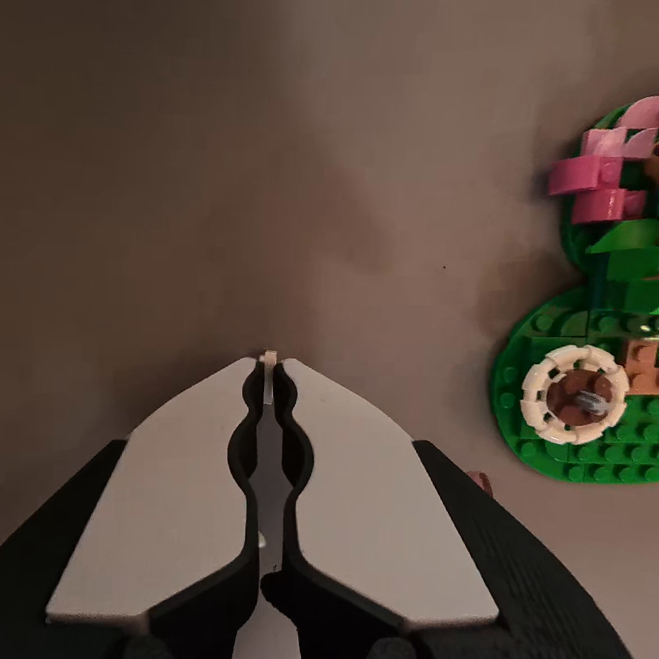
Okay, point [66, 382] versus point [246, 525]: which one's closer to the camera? point [246, 525]
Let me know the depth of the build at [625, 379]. 142 mm
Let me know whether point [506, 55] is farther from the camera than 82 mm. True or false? true
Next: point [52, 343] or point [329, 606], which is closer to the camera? point [329, 606]
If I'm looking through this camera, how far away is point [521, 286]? 157 mm
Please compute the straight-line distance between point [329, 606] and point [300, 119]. 130 mm
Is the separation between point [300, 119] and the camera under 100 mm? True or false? false
